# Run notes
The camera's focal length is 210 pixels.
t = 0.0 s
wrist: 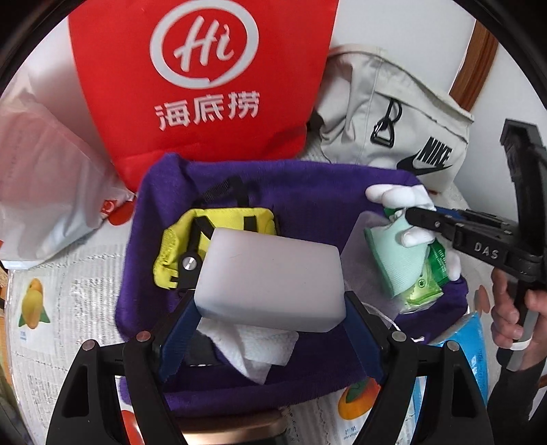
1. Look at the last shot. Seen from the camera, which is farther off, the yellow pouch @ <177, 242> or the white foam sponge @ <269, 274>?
the yellow pouch
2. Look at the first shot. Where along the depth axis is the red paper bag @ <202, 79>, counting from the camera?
13.1 centimeters
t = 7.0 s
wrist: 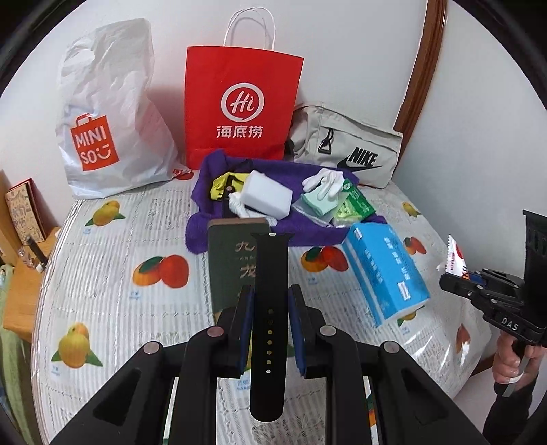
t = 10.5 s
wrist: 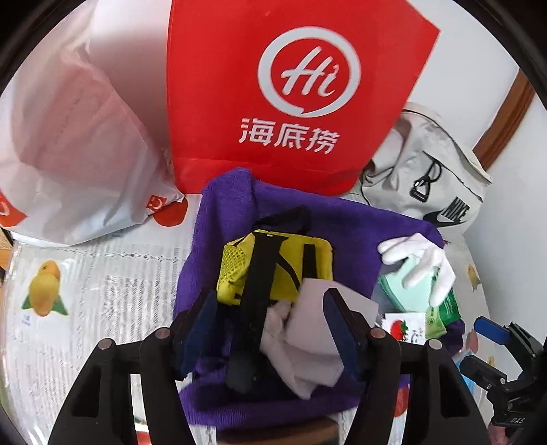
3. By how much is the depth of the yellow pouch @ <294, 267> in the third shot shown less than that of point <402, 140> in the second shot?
44.1 centimeters
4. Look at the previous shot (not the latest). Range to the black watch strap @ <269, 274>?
13.1 centimeters
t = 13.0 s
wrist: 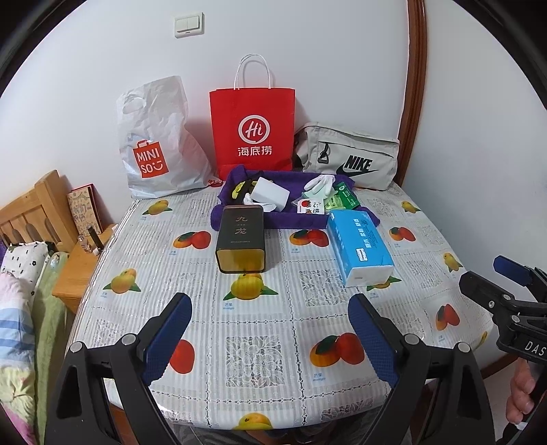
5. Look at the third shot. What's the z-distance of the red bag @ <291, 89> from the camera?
13.8 centimeters
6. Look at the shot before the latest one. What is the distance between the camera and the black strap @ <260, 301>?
14.8 centimeters
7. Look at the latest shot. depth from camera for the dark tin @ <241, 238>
34.1 centimeters
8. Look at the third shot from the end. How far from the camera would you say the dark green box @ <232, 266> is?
21.4 centimeters
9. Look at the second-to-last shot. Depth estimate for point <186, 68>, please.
11.0 centimeters
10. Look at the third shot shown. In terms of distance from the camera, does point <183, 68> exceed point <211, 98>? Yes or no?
no
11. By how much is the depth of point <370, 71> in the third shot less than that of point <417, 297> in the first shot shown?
4.5 centimeters
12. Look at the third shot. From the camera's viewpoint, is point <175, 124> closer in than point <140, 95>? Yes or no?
yes
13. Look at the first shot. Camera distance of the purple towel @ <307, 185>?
22.9 centimeters
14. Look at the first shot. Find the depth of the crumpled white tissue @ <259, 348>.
14.1 centimeters
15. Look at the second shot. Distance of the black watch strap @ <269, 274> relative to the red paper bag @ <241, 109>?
36.3 centimeters
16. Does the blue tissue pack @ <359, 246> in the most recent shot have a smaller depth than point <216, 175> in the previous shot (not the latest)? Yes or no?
no
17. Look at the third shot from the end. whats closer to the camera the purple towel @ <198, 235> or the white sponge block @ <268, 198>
the purple towel
